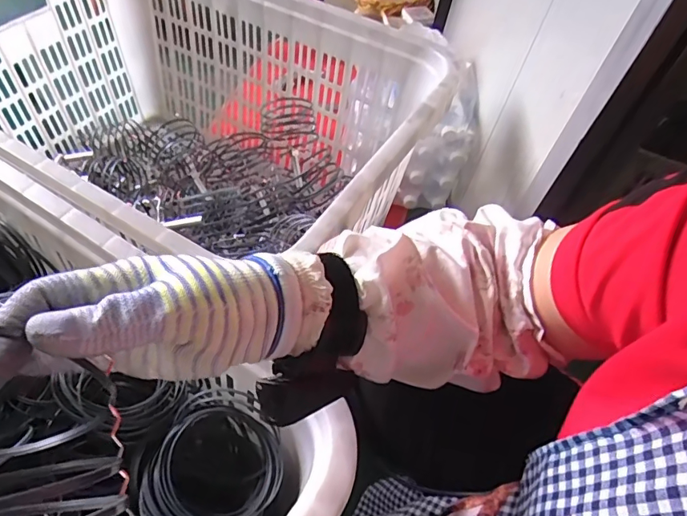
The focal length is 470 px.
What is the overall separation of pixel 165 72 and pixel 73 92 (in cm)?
21.3

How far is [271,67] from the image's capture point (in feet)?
3.237

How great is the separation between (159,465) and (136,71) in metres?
0.983

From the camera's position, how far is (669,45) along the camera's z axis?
1.830 feet

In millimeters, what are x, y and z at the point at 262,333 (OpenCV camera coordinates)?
(-47, 43, 261)

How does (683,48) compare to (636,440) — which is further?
(683,48)

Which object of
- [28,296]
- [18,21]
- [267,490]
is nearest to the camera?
[28,296]

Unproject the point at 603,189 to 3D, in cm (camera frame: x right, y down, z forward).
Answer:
(37.8, -9.8, 74.4)

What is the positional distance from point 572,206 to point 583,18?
0.541 metres

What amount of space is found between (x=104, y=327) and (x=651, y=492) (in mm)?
250

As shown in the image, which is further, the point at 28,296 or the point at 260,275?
the point at 260,275

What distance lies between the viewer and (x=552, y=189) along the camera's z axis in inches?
27.67

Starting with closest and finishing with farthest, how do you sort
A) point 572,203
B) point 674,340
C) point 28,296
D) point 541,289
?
point 28,296 → point 674,340 → point 541,289 → point 572,203

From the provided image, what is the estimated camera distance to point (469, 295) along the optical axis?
33.0 cm

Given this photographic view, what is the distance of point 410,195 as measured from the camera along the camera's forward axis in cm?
113.3

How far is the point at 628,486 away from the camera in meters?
0.222

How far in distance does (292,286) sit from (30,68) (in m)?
0.956

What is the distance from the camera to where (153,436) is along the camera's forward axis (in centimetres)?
46.8

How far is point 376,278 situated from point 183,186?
29.20 inches

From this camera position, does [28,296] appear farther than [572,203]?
No

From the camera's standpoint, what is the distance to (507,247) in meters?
0.342

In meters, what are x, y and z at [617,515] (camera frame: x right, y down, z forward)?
(0.123, 0.117, 0.219)

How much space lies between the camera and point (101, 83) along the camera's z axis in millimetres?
1066
